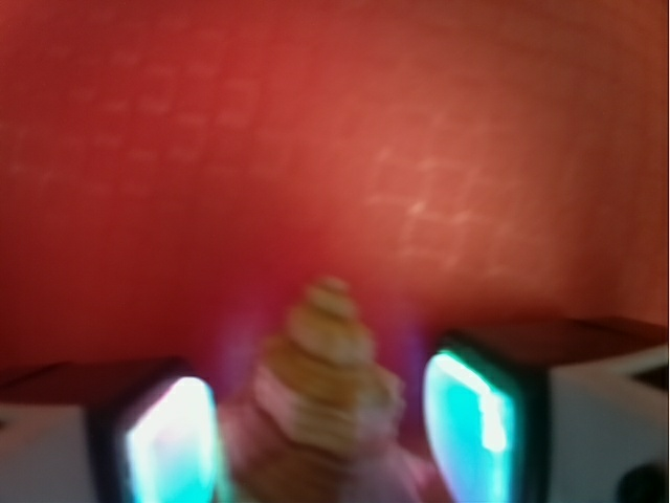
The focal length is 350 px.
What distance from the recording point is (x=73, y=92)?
0.242 ft

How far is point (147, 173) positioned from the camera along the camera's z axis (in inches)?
2.95

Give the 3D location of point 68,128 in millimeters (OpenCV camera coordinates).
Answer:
(-57, -29, 74)

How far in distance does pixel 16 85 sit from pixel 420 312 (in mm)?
109

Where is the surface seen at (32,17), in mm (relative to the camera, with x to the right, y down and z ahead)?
(-68, -57, 72)

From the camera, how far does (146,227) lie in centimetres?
7.6

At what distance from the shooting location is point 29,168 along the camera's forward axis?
7.5cm

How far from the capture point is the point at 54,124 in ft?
0.24

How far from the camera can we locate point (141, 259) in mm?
76

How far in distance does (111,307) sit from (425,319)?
0.235 ft

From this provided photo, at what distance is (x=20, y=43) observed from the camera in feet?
0.24

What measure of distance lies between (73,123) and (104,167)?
0.01 m

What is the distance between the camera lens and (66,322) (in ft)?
0.26

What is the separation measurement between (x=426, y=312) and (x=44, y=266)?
89 millimetres
